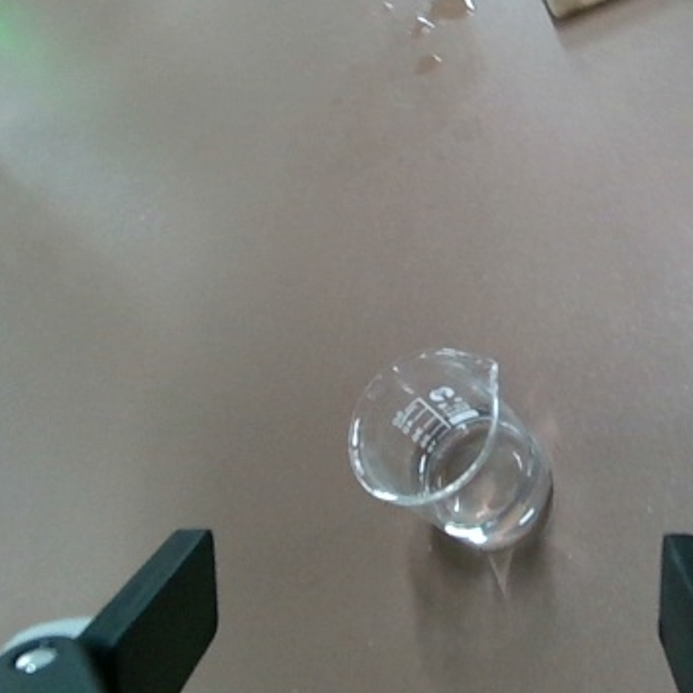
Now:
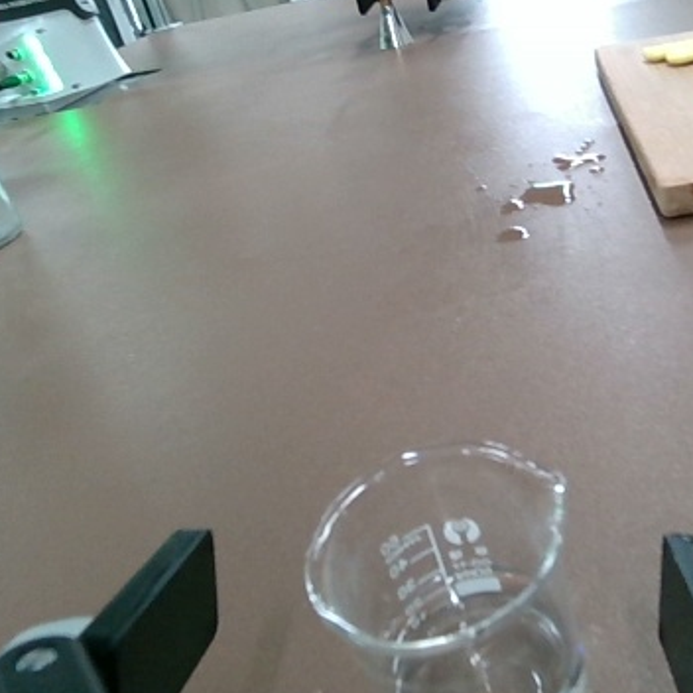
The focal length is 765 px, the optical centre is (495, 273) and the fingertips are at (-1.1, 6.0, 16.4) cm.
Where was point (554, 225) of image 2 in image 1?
[461, 44]
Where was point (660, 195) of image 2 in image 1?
out of view
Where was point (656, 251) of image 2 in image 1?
[555, 62]
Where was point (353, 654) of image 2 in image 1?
[399, 508]
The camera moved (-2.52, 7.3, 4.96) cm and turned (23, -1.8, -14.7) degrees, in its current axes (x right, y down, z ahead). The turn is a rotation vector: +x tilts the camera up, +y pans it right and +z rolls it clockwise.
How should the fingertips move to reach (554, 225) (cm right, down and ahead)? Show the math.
Same point in image 1: (461, 44)
Lens distortion: small
With the camera's turn undone = (461, 44) rotated by (-23, 1.8, 14.7) degrees = (504, 357)
Shift in y = 357 - 225 = 132 px
Pixels from centre = 357 - 273 = 84 px
Depth = (focal length * move down - pixels from centre * move ahead) / shift = (765 * 7.3 - 84 * 4.96) / 132 = (5584.5 - 416.64) / 132 = 5167.86 / 132 = 39.2 cm
Right of the camera = (x - centre x) * depth / focal length = (554 - 495) * 39.2 / 765 = 3.0 cm
Down from the camera = (y - centre y) * depth / focal length = (225 - 273) * 39.2 / 765 = -2.5 cm
Offset = (right, down, depth) - fingertips = (3.0, -2.5, 39.2) - (-1.1, 6.0, 16.4) = (4.1, -8.5, 22.8) cm
Between the fingers? no
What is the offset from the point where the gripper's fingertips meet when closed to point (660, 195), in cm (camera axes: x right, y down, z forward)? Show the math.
Same point in image 1: out of view, so can't triangulate
Depth by eye ~ 37.3 cm
Right of the camera = (x - centre x) * depth / focal length = (660 - 495) * 37.3 / 765 = 8.0 cm
Down from the camera = (y - centre y) * depth / focal length = (195 - 273) * 37.3 / 765 = -3.8 cm
Offset = (right, down, depth) - fingertips = (8.0, -3.8, 37.3) - (-1.1, 6.0, 16.4) = (9.1, -9.8, 20.9) cm
Between the fingers? no
